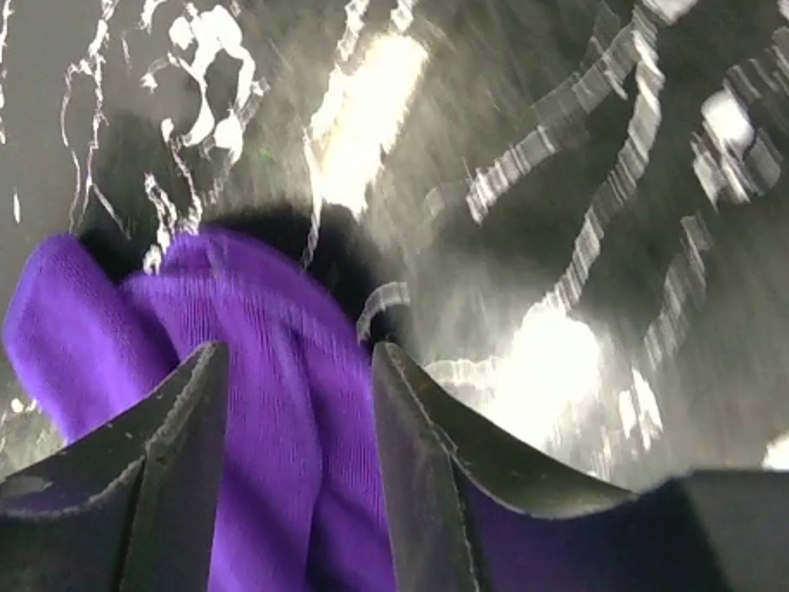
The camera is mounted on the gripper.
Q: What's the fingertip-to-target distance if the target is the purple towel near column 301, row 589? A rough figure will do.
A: 4in
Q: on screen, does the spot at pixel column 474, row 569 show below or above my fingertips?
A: below
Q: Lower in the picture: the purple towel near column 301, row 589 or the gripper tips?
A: the purple towel near column 301, row 589
